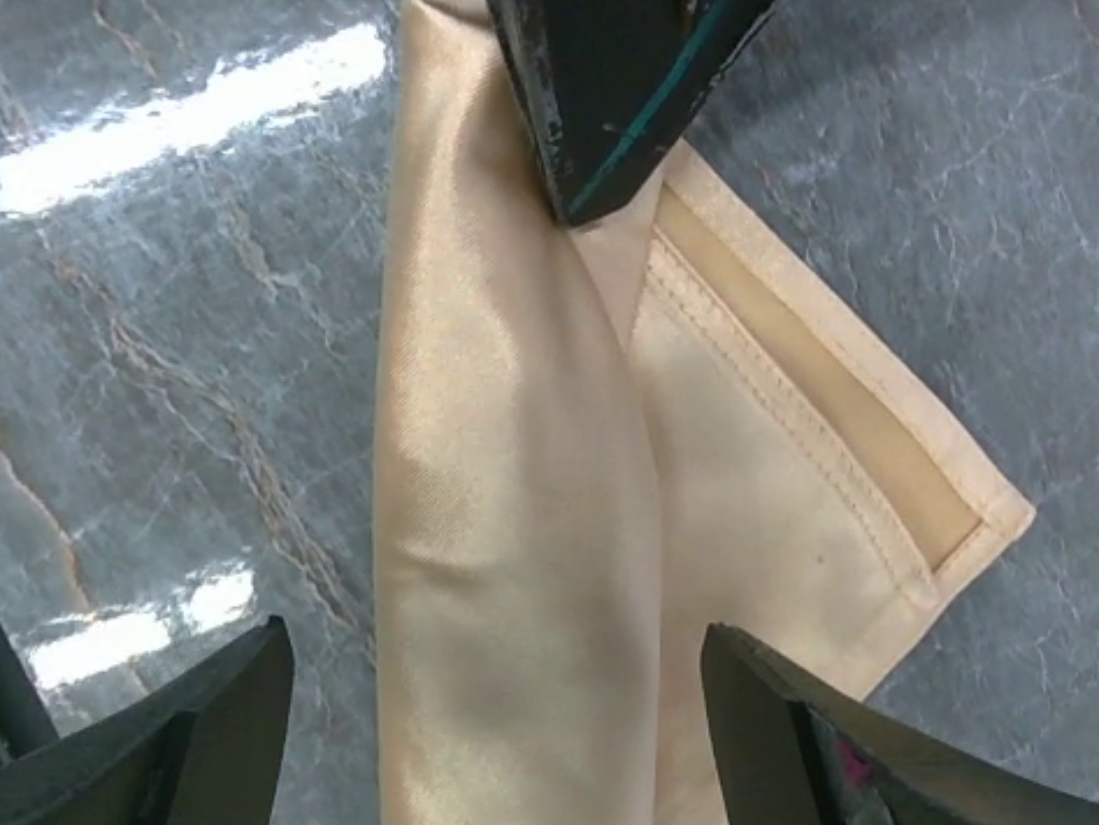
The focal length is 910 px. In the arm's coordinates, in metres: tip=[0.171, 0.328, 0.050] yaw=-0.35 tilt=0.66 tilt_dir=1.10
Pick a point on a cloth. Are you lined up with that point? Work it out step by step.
Cloth: at (647, 438)
Where the gripper would land, going straight down: (491, 631)
Gap right in the image ~ 0.030 m
Gap up in the image ~ 0.031 m
Image right, in the arm's axes = (cos(yaw), sin(yaw)) = (cos(-0.35), sin(-0.35)) = (0.939, -0.343)
Image up, in the arm's axes = (-sin(yaw), cos(yaw)) = (0.343, 0.939)
Move = gap right * image right + gap up * image up = 0.030 * (0.939, -0.343) + 0.031 * (0.343, 0.939) = (0.039, 0.019) m
Target = tip + move = (0.171, 0.328) + (0.039, 0.019) = (0.210, 0.347) m
Length of the move = sqrt(0.039**2 + 0.019**2) = 0.043 m
Lined up (within 0.02 m)? 0.043 >= 0.02, so no
